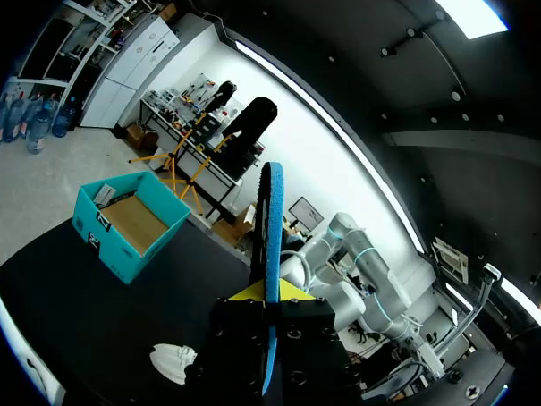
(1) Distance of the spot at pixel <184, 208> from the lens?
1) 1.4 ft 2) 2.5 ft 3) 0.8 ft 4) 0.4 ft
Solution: 2
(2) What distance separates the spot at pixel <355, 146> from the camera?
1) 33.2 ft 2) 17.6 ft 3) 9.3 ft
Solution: 3
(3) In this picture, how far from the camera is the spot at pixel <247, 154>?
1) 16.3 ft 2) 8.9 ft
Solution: 2
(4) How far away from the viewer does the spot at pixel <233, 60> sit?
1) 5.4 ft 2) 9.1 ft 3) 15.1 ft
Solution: 2
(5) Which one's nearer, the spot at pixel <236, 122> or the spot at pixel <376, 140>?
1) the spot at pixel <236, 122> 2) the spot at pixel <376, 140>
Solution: 1
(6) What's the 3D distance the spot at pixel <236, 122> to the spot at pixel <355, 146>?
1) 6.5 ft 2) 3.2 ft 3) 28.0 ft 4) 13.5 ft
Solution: 1
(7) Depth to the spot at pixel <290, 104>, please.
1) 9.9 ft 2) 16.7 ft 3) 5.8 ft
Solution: 1
